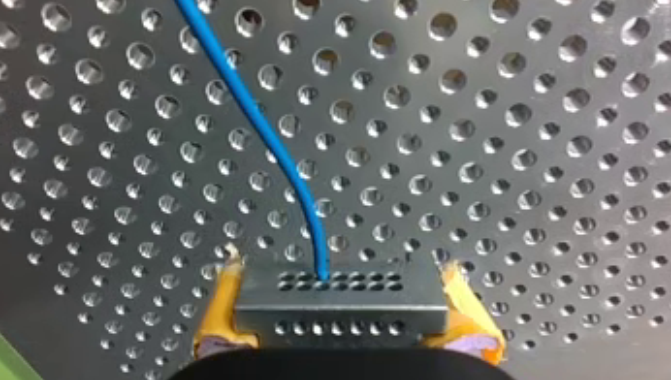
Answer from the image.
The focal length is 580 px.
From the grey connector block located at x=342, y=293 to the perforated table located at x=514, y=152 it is 5.2 inches.
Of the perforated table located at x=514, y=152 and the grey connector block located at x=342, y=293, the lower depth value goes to the grey connector block.
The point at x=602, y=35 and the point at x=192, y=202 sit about 6.4 inches from each other.
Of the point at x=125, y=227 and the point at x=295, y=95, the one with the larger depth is the point at x=125, y=227.
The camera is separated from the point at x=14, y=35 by 7.8 inches.
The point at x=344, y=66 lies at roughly 8.0 inches from the camera.
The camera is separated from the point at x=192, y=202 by 9.4 inches.
